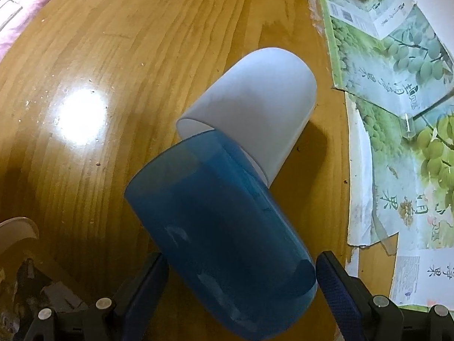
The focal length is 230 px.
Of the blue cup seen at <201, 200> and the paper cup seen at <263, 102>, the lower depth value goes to the blue cup.
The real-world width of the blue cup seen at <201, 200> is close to 5.6 cm.
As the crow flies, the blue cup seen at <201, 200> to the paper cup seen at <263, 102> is 6.3 cm.
